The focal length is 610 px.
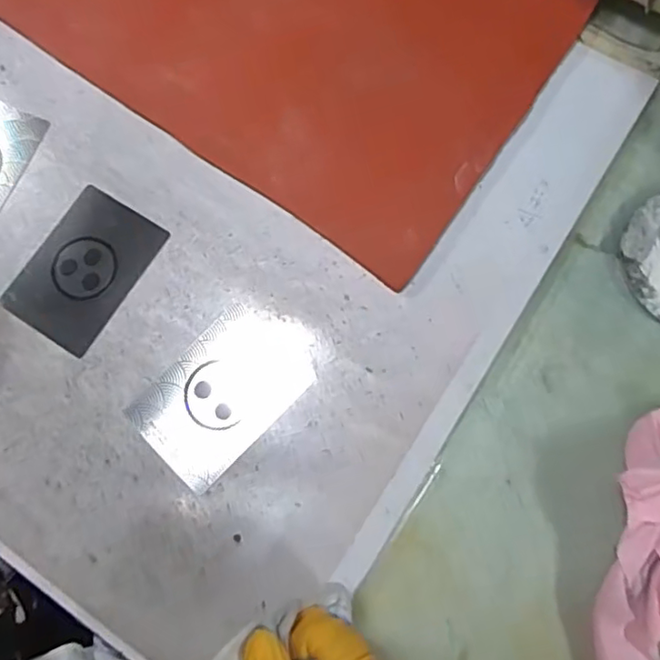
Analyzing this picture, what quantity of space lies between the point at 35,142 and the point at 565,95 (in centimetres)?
32.9

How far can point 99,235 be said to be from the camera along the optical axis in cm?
35.3

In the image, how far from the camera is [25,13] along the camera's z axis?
0.386m

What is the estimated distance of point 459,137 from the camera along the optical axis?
35.2 centimetres

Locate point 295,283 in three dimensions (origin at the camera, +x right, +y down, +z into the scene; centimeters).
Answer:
(-2.0, -2.7, 34.5)

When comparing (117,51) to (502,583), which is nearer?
(502,583)

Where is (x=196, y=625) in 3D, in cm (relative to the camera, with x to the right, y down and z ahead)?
(-6.6, 14.5, 30.9)

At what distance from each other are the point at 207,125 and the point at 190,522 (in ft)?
0.745

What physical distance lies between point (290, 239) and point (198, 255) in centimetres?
5.4

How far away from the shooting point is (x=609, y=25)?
1.235ft

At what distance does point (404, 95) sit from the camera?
1.161ft

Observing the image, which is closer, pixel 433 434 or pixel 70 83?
pixel 433 434

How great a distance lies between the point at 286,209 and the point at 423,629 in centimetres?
23.5

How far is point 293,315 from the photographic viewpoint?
0.341 m

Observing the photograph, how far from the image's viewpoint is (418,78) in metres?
0.356

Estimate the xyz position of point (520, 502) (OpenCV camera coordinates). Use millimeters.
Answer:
(100, 90, 326)

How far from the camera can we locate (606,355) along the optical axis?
0.341 meters

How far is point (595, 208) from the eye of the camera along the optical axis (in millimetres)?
353

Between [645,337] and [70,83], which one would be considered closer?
[645,337]

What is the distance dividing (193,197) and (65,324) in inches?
4.06

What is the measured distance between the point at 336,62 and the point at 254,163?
0.081m
